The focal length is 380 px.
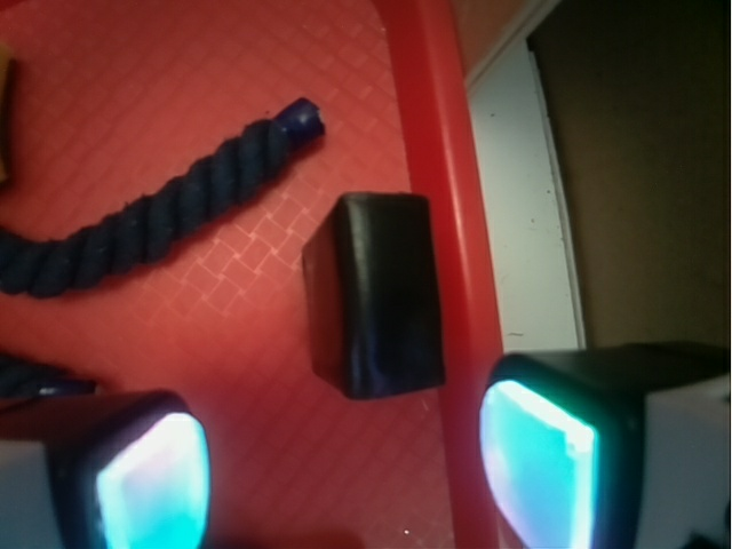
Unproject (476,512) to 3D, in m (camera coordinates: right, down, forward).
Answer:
(0.041, 0.074, 0.115)

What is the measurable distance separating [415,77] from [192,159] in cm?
7.6

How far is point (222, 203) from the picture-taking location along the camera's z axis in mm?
106

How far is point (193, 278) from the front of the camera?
0.384ft

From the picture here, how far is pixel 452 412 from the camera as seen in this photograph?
121 millimetres

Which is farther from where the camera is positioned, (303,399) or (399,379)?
(303,399)

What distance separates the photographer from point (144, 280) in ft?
0.377

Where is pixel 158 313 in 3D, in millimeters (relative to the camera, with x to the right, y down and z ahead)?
(-59, 11, 115)

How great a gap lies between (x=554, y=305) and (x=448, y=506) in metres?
0.082

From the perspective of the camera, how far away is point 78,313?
0.112 meters

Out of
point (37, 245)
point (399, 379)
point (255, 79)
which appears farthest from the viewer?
point (255, 79)

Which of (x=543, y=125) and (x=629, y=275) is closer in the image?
(x=629, y=275)

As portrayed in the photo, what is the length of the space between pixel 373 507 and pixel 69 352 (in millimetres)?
110

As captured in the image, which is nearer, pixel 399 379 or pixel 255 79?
pixel 399 379

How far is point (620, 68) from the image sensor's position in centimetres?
10.8

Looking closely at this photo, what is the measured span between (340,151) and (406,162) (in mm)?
23

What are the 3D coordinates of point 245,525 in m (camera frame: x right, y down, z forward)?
(-0.033, 0.080, 0.118)

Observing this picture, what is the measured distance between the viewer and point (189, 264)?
0.117 m

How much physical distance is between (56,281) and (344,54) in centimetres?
11.4

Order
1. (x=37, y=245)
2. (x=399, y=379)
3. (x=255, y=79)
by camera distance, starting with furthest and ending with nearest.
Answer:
(x=255, y=79) → (x=37, y=245) → (x=399, y=379)

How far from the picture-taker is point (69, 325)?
4.38 inches

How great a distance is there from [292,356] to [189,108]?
8.6cm

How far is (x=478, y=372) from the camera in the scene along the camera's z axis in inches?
4.34
